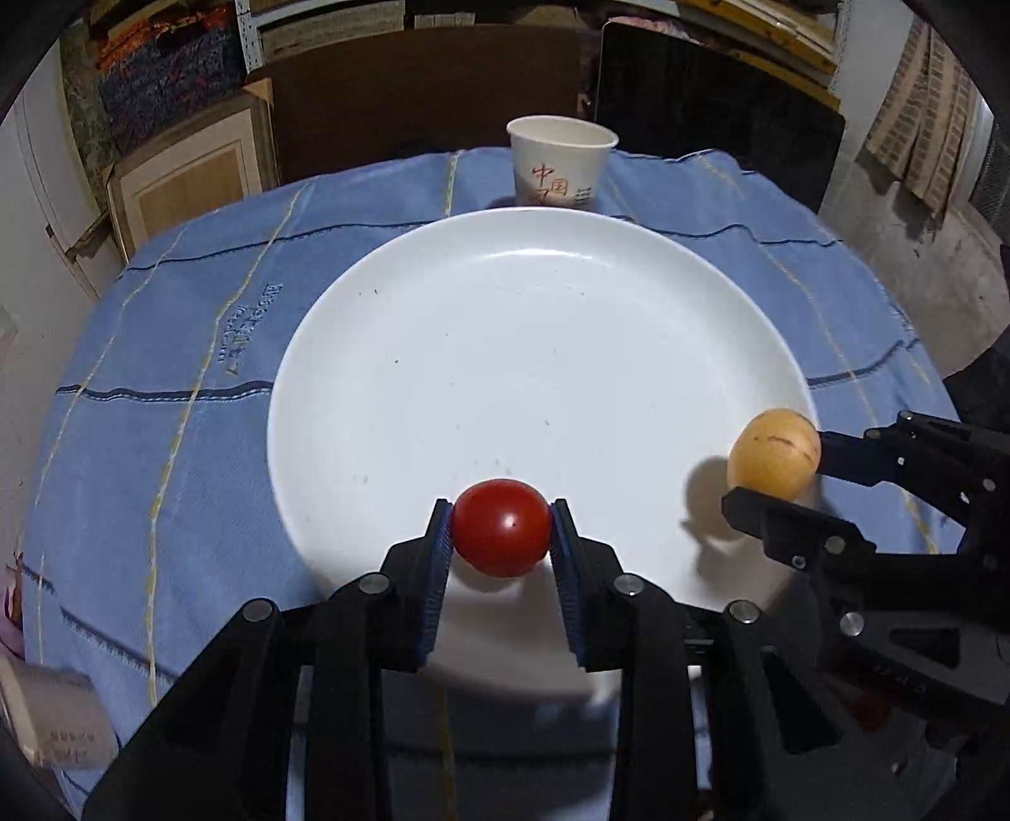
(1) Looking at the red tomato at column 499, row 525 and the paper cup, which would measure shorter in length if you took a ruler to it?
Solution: red tomato
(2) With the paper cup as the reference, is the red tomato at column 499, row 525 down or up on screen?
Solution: down
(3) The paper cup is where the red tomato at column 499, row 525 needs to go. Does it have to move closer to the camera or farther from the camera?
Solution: farther
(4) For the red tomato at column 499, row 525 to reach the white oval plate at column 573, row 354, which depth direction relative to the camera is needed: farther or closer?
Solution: farther
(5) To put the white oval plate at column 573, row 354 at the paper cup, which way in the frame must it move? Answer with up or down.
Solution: up
